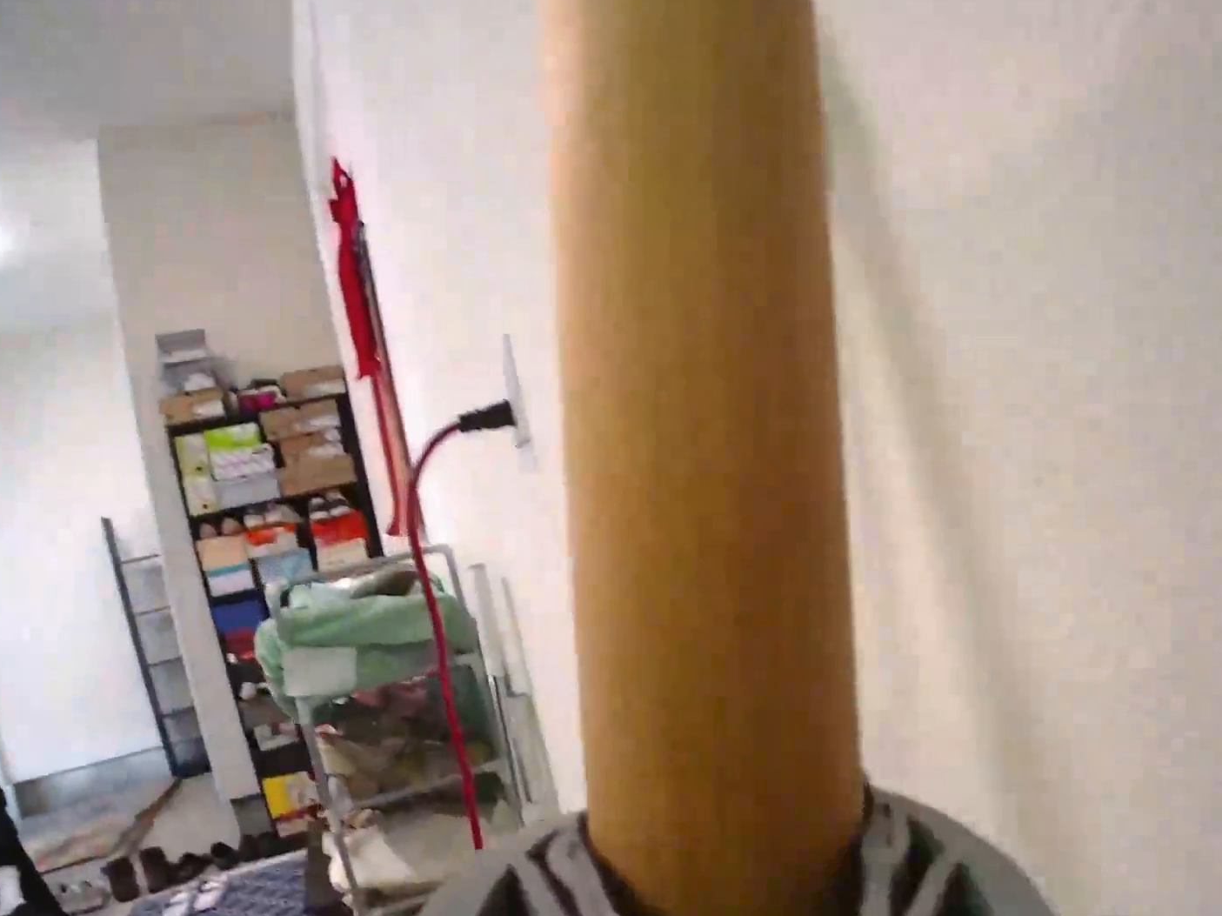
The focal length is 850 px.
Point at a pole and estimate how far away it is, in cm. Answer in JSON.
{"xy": [681, 22], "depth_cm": 8.5}
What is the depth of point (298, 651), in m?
1.20
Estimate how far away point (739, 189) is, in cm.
8.8
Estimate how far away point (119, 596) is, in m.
4.91
